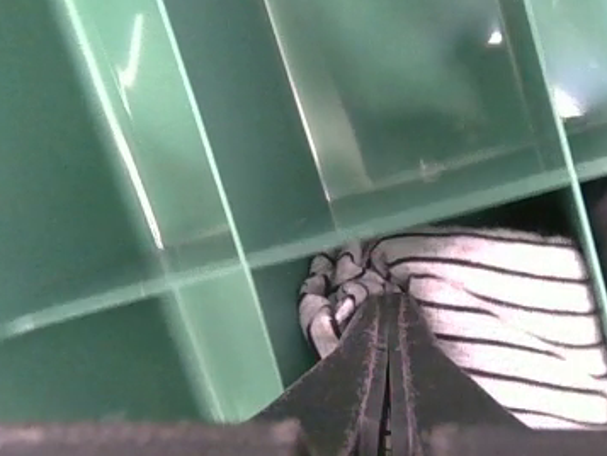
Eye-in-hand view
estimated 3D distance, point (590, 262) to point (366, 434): 5.6cm
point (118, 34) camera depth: 19.1cm
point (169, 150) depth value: 19.4cm
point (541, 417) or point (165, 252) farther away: point (165, 252)
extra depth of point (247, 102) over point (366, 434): 7.1cm
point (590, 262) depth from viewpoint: 10.8cm
